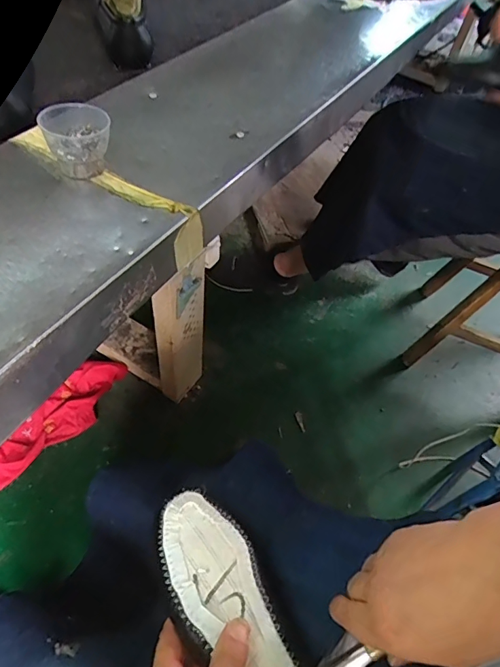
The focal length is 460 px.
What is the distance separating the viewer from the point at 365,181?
3.316 ft

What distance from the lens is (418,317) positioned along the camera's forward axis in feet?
4.39

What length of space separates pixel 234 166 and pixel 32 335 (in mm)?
276

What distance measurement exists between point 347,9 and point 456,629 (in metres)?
0.93

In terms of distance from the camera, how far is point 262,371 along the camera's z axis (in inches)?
45.03

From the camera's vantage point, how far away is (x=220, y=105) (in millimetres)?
583

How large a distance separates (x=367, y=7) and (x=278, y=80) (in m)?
0.35

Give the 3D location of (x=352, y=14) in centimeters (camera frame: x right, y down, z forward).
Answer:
(17.9, -55.4, 79.3)

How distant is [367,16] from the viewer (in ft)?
2.70

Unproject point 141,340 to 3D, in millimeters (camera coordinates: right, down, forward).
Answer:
(-254, 17, 1072)

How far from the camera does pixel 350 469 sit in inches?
40.27

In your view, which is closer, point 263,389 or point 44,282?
point 44,282

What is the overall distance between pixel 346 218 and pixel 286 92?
0.50 m

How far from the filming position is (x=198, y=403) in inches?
42.72

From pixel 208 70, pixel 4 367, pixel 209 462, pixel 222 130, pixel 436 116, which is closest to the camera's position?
pixel 4 367

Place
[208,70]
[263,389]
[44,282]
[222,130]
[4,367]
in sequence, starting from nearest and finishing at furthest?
[4,367]
[44,282]
[222,130]
[208,70]
[263,389]

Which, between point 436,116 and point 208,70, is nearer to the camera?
point 208,70

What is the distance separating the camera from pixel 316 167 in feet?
5.08

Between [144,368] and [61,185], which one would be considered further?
[144,368]

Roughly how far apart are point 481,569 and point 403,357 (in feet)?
3.15

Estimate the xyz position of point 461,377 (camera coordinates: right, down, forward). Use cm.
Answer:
(55.4, 11.6, 119.5)

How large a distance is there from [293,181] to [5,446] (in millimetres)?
1115

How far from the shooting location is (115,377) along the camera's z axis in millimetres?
1076
